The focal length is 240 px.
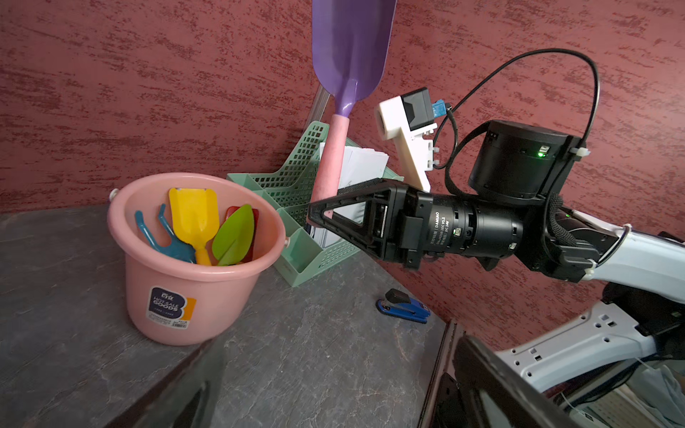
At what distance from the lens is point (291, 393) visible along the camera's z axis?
0.382 metres

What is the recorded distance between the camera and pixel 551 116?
55.2cm

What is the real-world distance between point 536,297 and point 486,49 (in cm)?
60.1

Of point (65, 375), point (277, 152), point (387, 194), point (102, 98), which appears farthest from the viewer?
point (277, 152)

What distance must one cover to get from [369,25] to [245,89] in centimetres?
53.7

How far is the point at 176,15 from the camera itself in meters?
0.442

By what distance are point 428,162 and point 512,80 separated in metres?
0.538

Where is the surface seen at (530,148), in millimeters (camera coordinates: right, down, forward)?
(153, -48, 193)

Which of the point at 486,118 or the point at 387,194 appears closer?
the point at 387,194

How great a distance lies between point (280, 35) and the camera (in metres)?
0.615

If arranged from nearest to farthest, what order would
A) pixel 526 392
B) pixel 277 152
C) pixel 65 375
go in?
pixel 526 392 → pixel 65 375 → pixel 277 152

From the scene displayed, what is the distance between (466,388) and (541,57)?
0.731 m

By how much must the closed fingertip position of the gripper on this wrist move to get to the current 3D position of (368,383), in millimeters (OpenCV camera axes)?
(54, 252, 359)

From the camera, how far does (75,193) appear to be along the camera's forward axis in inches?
18.89

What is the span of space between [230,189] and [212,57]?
1.010ft

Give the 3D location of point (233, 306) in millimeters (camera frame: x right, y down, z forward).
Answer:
(-156, 130, 354)

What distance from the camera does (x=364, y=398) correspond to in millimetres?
427

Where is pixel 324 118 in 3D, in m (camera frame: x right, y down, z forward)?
(-0.056, -0.315, 0.866)

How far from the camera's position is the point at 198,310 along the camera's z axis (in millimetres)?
313

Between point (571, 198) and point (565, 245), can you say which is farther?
point (571, 198)

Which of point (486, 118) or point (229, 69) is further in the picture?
point (486, 118)

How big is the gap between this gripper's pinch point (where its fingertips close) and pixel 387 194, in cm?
14.2

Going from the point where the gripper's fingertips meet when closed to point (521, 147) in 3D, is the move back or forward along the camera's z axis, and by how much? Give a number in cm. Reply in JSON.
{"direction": "forward", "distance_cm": 10.0}

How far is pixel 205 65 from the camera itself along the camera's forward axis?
0.526 meters

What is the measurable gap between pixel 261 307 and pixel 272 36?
1.969 feet

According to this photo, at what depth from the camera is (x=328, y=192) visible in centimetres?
23.3

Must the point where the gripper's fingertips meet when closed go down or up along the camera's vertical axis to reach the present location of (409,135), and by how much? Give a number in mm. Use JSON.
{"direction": "up", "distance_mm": 115}
